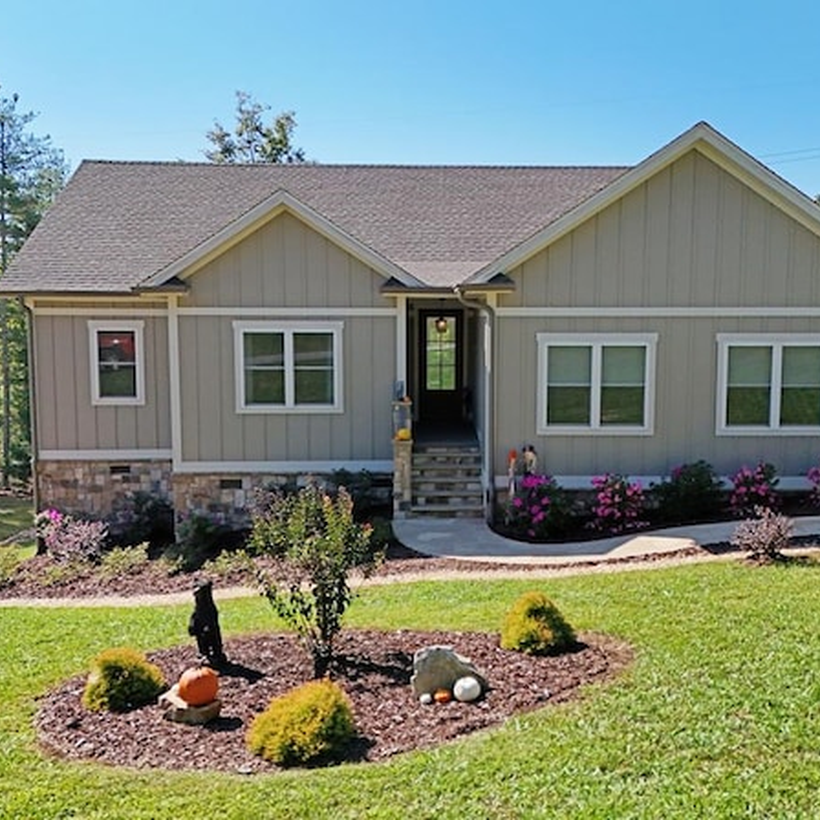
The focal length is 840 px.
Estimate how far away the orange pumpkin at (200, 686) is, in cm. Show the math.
Edges: (176, 686), (220, 686)
Real span ≈ 29.1 cm
Span in the image = 220 − 176 = 44 px
Depth = focal length × real span / span in the image = 840 × 29.1 / 44 = 555.5 cm
